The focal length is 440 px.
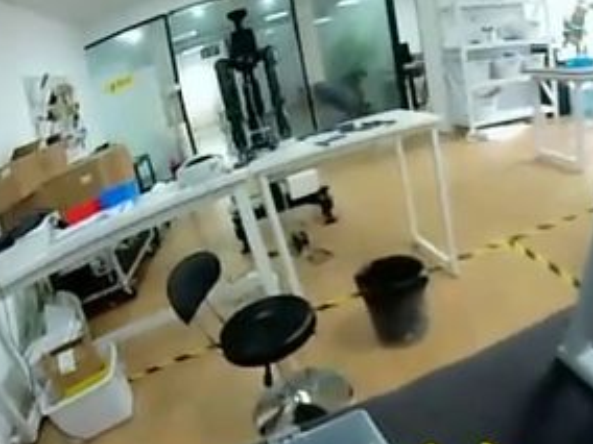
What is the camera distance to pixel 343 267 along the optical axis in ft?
7.802

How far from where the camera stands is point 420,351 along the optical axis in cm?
154.0

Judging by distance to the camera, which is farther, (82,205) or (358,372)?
(82,205)

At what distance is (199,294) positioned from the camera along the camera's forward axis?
4.386 feet

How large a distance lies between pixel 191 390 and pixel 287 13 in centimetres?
488.1

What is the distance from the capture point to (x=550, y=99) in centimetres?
439.1

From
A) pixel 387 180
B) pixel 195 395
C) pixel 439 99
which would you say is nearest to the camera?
pixel 195 395

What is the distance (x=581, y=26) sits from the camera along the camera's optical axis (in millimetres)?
2272

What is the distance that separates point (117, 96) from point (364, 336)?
16.160 ft

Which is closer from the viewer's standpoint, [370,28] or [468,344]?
[468,344]

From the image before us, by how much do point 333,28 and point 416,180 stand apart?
306.8 centimetres

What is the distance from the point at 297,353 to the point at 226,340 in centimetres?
54.0

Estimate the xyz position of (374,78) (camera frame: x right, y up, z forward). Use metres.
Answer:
(0.934, 1.934, 5.685)

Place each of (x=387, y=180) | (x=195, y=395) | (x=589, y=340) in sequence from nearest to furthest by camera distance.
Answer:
(x=589, y=340), (x=195, y=395), (x=387, y=180)

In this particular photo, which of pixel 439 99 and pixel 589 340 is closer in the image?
pixel 589 340

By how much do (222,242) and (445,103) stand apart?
2.947 m

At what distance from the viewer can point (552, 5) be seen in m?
4.081

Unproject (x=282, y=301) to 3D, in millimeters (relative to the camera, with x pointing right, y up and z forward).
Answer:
(-48, -252, 1433)

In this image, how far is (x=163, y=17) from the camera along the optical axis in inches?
201.65

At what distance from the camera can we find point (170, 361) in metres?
2.020

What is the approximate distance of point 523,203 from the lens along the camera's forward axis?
2457 millimetres

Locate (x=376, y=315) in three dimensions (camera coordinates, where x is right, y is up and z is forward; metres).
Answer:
(0.292, -0.346, 1.591)

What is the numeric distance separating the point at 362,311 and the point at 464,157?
2295 mm
